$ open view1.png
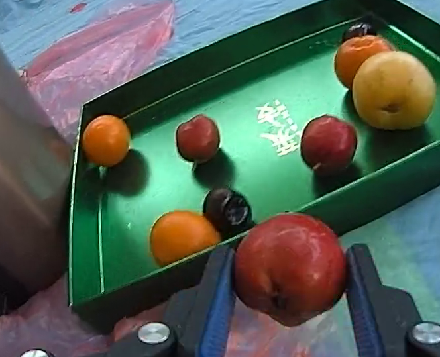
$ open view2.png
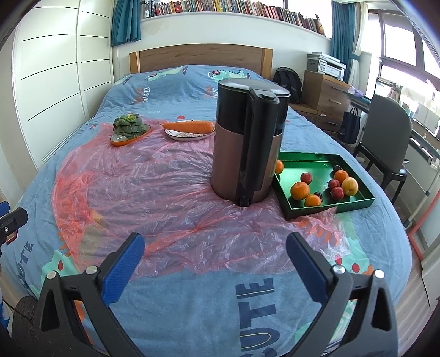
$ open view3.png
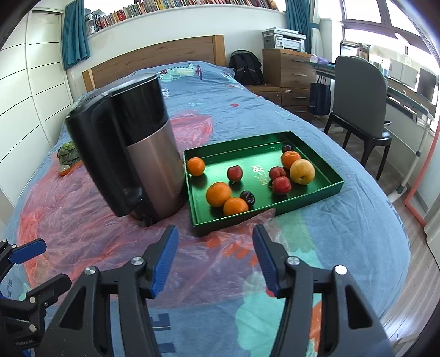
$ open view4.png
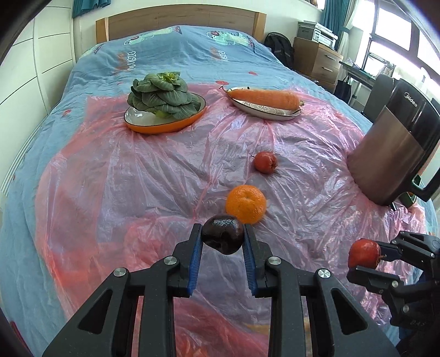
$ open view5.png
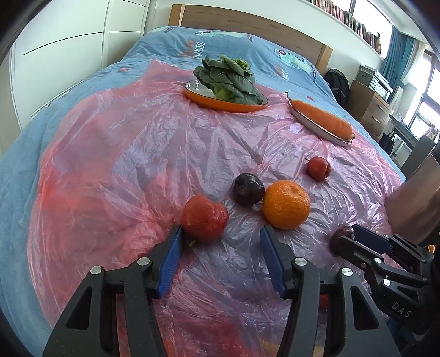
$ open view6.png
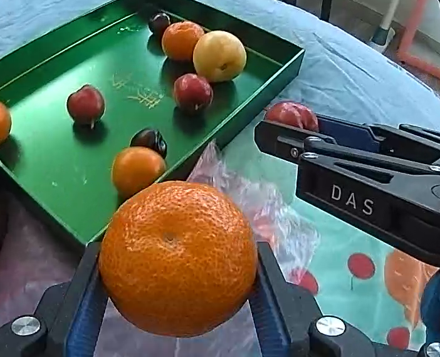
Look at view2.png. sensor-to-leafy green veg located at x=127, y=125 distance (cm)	54
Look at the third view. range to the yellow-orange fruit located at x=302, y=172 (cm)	29
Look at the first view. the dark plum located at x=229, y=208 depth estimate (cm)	23
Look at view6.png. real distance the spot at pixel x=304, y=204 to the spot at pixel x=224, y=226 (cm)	21
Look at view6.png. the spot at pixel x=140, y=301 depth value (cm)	9
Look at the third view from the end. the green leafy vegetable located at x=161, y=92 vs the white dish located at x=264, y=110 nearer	green leafy vegetable
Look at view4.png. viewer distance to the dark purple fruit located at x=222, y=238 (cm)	10
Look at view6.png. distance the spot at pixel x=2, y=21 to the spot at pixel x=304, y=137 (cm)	42
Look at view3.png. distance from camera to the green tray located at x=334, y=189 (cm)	27
